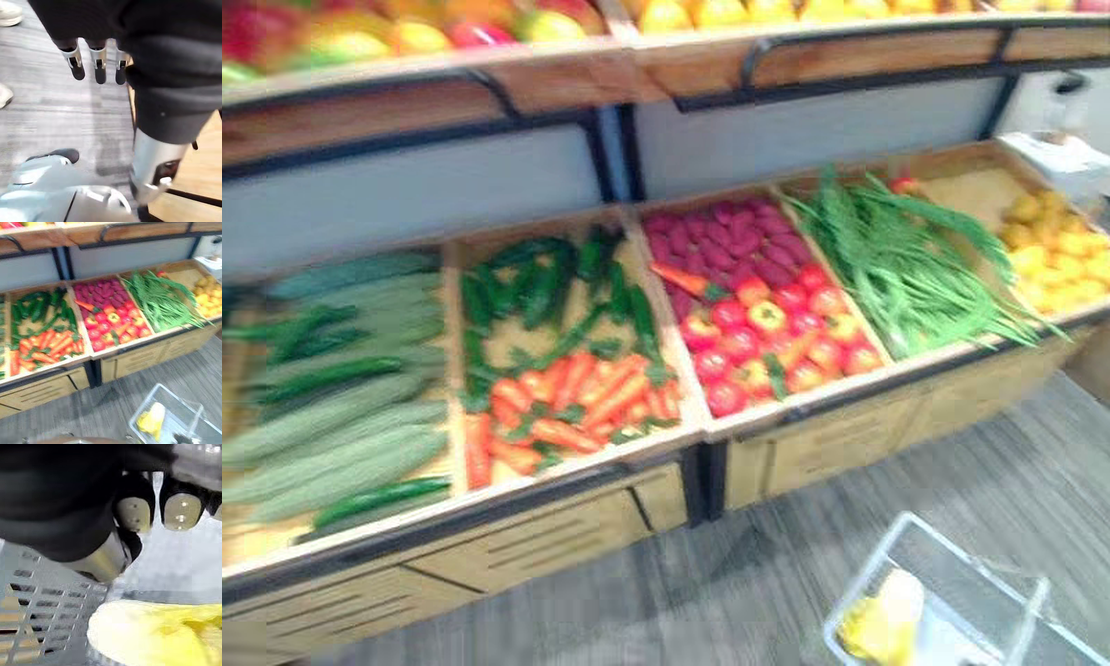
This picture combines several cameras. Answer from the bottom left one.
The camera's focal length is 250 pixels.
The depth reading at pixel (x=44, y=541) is 7.0 centimetres.
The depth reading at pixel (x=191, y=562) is 33.8 centimetres.
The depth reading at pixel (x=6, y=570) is 24.9 centimetres.
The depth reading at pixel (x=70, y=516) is 6.5 centimetres.
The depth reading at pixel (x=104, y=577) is 11.5 centimetres.
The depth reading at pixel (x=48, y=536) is 6.8 centimetres.
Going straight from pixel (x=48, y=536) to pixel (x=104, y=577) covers 5.1 centimetres.
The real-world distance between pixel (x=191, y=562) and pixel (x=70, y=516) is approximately 29.9 centimetres.
